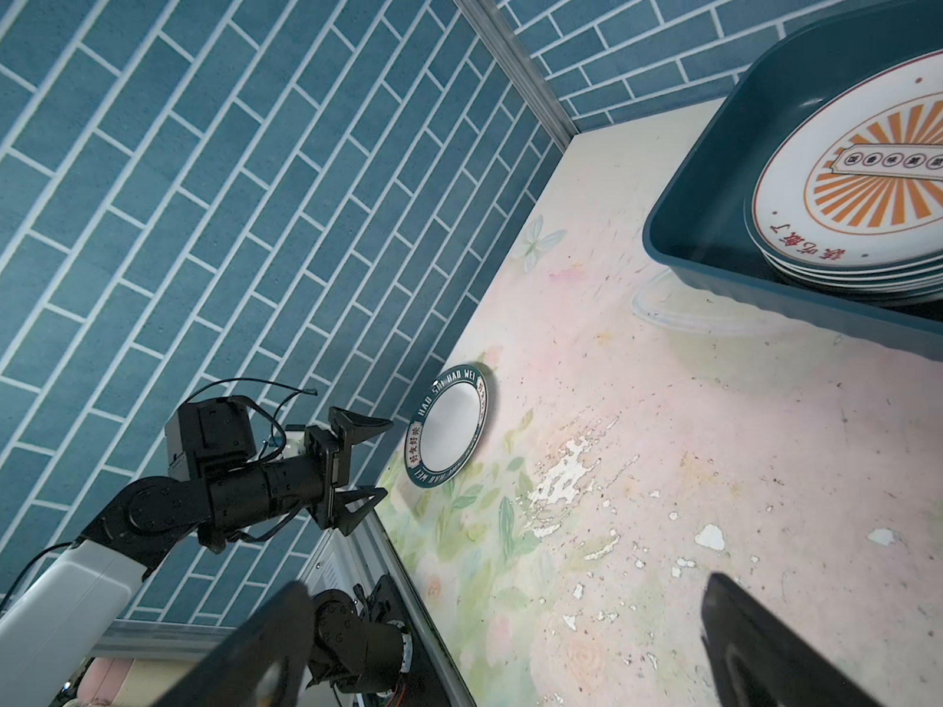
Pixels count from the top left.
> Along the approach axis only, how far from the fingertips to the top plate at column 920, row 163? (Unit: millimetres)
Close to 240 millimetres.
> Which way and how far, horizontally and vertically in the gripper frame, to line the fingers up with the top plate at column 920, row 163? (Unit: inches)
Go 11.5 inches to the right and 3.3 inches up.
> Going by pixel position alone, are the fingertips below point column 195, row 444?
Yes.
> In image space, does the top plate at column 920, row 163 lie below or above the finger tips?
In the image, the top plate at column 920, row 163 is above the finger tips.
